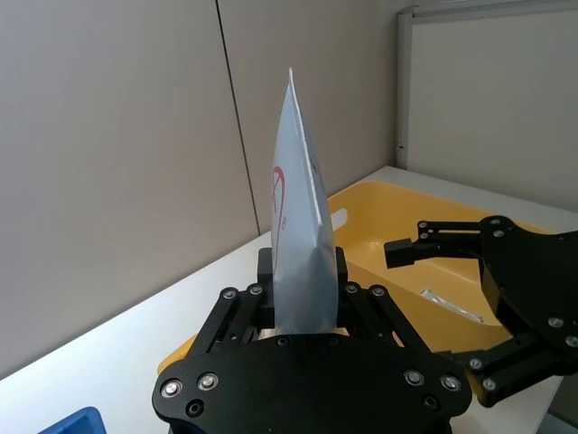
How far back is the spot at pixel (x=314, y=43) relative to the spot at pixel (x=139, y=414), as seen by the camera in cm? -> 22.1
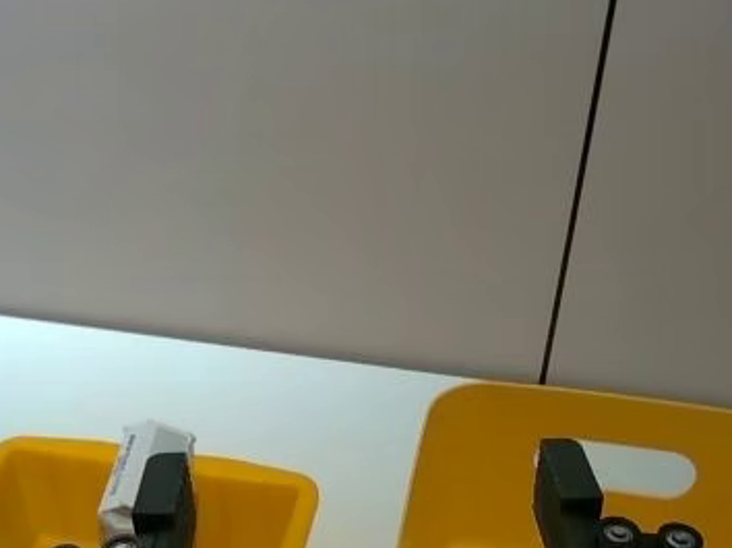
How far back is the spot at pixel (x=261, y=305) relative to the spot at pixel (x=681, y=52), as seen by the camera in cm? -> 15.9
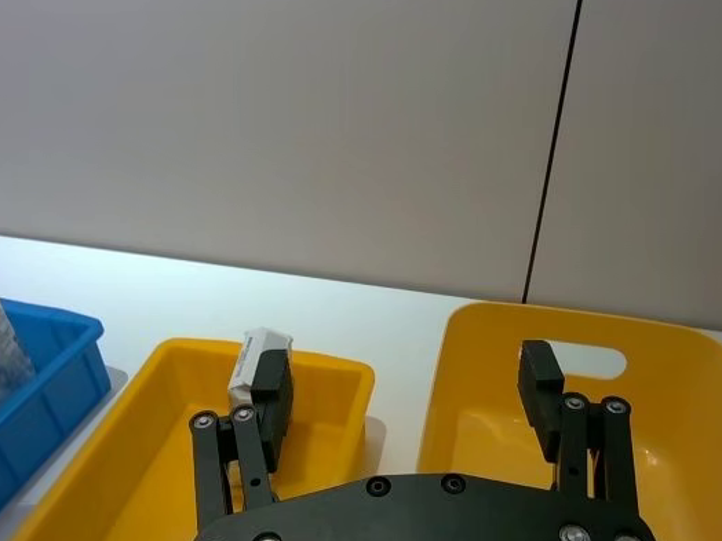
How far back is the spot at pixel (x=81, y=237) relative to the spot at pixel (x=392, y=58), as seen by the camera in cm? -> 22.9
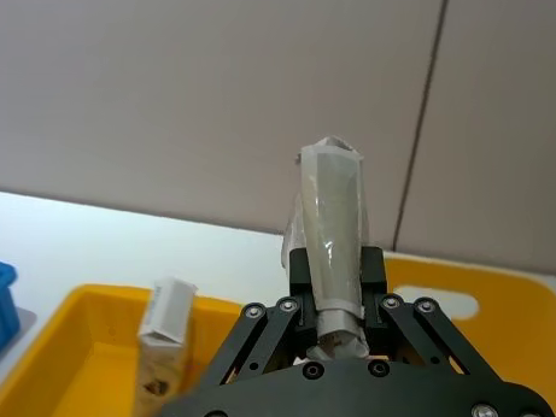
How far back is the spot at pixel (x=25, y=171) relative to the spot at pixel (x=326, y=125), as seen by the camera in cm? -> 13.6
